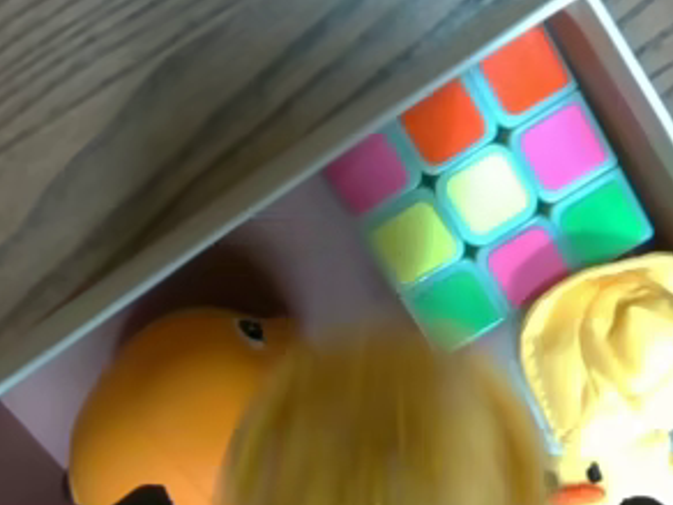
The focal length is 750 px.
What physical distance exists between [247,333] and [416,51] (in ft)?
0.293

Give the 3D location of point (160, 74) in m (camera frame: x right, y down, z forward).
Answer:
(-0.048, -0.049, 0.212)

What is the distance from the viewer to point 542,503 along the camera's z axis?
16.9cm

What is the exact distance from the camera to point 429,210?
16.0 centimetres

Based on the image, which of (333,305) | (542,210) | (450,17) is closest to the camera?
(542,210)

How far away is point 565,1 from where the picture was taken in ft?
0.379

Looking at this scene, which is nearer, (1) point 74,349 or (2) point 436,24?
(2) point 436,24

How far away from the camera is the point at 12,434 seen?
234mm

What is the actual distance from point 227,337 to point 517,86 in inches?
3.67

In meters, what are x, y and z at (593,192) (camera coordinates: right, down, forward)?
(0.055, -0.013, 0.157)

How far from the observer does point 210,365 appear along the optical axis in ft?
0.600

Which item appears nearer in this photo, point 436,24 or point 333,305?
point 436,24

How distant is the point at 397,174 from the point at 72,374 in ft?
0.434

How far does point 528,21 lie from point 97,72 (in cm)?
13.5

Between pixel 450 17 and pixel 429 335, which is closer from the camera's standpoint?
pixel 429 335

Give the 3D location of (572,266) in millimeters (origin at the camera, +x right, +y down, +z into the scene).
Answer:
(52, 3, 161)

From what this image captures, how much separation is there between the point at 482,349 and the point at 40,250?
0.135 m

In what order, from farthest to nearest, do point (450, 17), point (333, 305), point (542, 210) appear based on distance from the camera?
point (333, 305) → point (450, 17) → point (542, 210)

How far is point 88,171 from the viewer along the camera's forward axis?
0.220 meters

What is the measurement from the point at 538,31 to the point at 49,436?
0.189 metres

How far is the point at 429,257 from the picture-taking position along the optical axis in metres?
0.163

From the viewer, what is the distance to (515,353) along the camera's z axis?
0.169 m

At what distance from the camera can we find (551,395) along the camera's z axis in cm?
16.3
